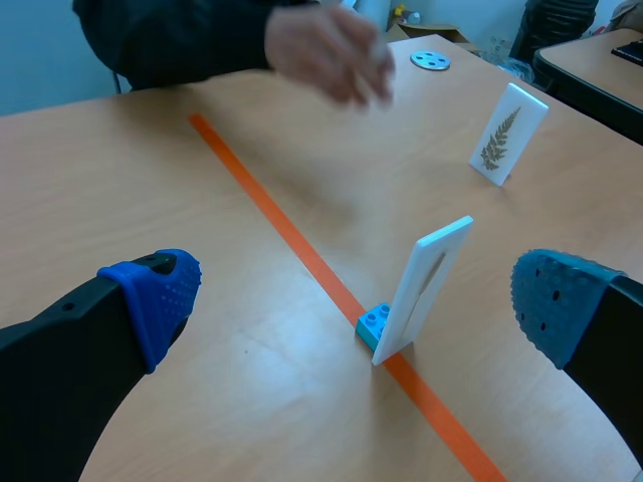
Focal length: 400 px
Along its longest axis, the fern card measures 109 mm.
